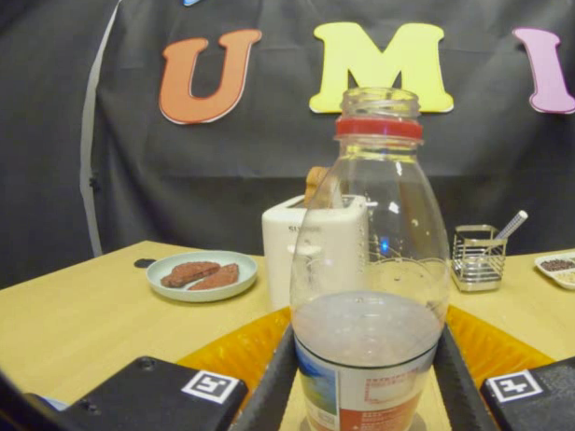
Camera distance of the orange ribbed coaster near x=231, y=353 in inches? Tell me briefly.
It's 4.2 in away.
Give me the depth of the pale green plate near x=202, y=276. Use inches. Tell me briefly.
Its depth is about 20.7 in.
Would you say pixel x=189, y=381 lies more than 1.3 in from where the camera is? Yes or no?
Yes
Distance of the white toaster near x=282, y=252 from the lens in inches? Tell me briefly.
Looks like 14.2 in.
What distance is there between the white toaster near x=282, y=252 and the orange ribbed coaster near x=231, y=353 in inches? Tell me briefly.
My estimate is 10.0 in.
